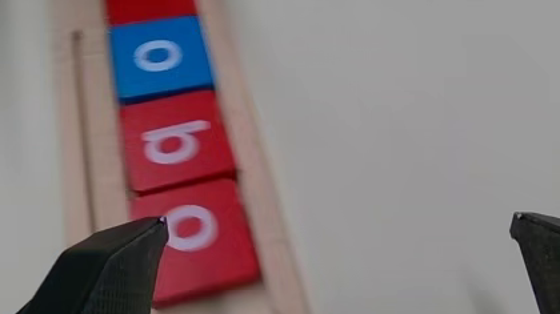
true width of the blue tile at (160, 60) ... 30 millimetres
